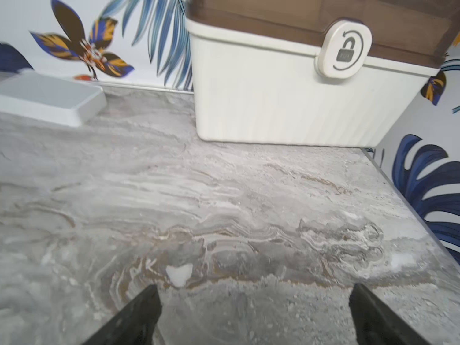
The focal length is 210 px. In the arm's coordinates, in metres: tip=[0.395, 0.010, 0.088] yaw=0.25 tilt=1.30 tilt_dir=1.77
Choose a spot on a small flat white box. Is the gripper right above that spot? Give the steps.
Small flat white box: pixel (45, 95)
Going straight down, the gripper lands at: (237, 340)
Gap right in the picture: about -0.265 m
Gap up in the picture: about 0.216 m
Picture right, in the arm's axes = (cos(yaw), sin(yaw)) = (cos(0.25), sin(0.25)) = (0.969, 0.247)
Picture up, in the arm's axes = (-sin(yaw), cos(yaw)) = (-0.247, 0.969)
Move = gap right * picture right + gap up * picture up = -0.265 * (0.969, 0.247) + 0.216 * (-0.247, 0.969) = (-0.310, 0.144) m
Target = tip + move = (0.395, 0.010) + (-0.310, 0.144) = (0.085, 0.154) m
Distance to move = sqrt((-0.310)^2 + 0.144^2) = 0.342 m
Lined up (within 0.02 m)? 0.342 >= 0.02, so no
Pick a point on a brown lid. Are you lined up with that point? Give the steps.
Brown lid: pixel (266, 18)
Going straight down, the gripper lands at: (237, 340)
Gap right in the picture: about -0.008 m, ignoring height (the point only appears right of the landing spot because of the viewpoint)
Gap up in the picture: about 0.218 m
Picture right, in the arm's axes = (cos(yaw), sin(yaw)) = (cos(0.25), sin(0.25)) = (0.969, 0.247)
Picture up, in the arm's axes = (-sin(yaw), cos(yaw)) = (-0.247, 0.969)
Move = gap right * picture right + gap up * picture up = -0.008 * (0.969, 0.247) + 0.218 * (-0.247, 0.969) = (-0.062, 0.209) m
Target = tip + move = (0.395, 0.010) + (-0.062, 0.209) = (0.333, 0.219) m
Distance to move = sqrt((-0.062)^2 + 0.209^2) = 0.218 m
Lined up (within 0.02 m)? 0.218 >= 0.02, so no
